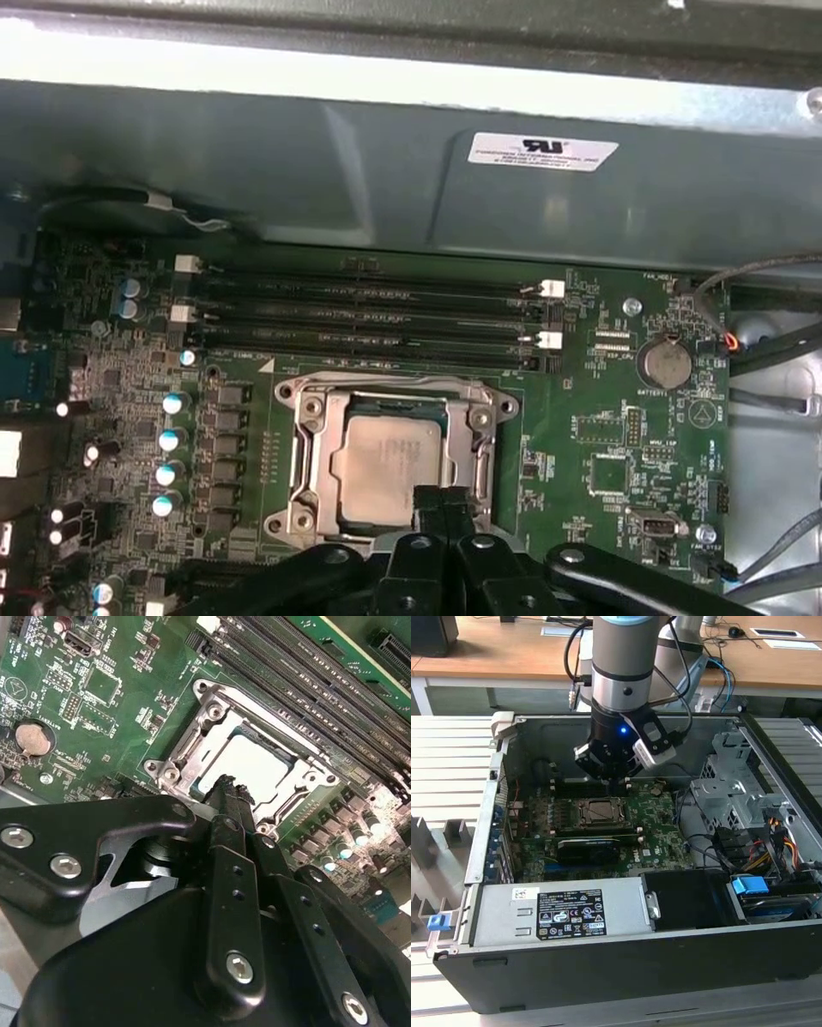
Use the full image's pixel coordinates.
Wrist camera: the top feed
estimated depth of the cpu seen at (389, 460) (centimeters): 20.6
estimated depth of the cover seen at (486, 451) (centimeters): 20.9
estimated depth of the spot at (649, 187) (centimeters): 12.9
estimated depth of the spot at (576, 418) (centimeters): 21.7
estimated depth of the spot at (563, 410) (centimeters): 21.7
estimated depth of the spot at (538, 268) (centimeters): 21.9
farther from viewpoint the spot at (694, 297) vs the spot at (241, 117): spot at (694, 297)
